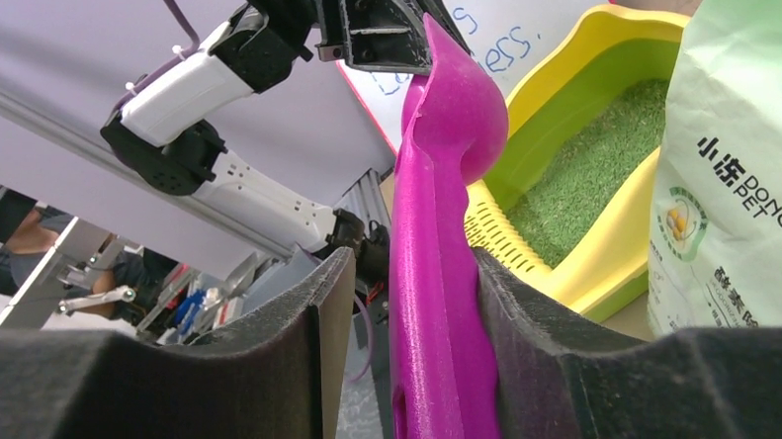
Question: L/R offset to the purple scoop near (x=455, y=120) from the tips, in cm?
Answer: right by 1.7

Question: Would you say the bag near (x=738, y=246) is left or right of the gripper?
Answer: right

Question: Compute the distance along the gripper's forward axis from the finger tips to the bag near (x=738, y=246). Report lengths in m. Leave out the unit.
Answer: 0.044

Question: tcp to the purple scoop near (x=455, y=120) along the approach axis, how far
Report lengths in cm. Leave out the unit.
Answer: 4.9

